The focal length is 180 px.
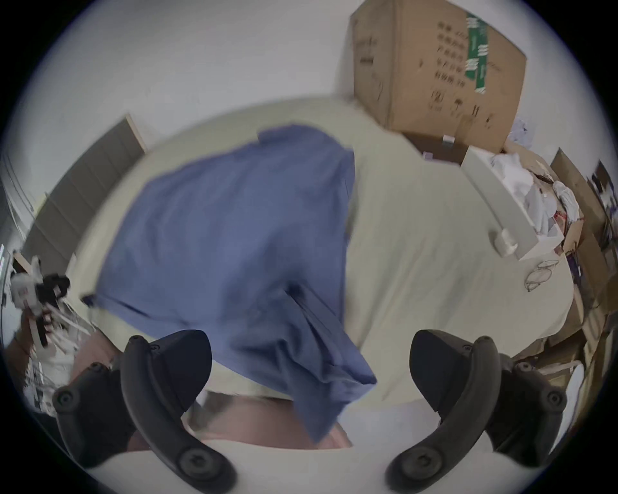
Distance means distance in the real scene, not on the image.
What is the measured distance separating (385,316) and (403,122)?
52.9 cm

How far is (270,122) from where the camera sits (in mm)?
548

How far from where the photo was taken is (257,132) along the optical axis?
50.2 centimetres

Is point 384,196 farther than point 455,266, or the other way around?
point 384,196

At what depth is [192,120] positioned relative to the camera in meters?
0.827

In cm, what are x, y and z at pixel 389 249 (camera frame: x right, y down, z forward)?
(10.9, 0.3, 23.1)

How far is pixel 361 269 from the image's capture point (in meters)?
0.220

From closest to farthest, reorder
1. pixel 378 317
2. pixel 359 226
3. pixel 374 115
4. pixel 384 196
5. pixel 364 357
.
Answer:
pixel 364 357
pixel 378 317
pixel 359 226
pixel 384 196
pixel 374 115

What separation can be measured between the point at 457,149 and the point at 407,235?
449mm

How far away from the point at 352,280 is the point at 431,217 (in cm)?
17.6

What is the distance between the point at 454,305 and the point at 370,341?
0.397 ft

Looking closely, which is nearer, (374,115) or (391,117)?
(391,117)

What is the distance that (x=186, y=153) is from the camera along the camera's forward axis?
52.7cm

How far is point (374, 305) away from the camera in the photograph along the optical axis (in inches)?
7.65

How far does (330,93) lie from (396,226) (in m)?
0.971

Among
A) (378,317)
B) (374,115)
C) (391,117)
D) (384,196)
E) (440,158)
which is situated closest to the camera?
(378,317)

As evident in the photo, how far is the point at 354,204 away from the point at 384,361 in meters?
0.225

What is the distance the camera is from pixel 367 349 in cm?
16.9

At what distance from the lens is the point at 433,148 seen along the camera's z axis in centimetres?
38.1

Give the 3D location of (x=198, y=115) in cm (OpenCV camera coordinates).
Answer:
(-68.9, -82.3, 80.5)

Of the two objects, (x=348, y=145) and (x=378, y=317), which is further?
(x=348, y=145)

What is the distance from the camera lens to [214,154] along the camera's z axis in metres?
0.454

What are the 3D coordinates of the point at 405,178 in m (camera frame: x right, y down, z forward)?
(0.188, -0.133, 0.309)
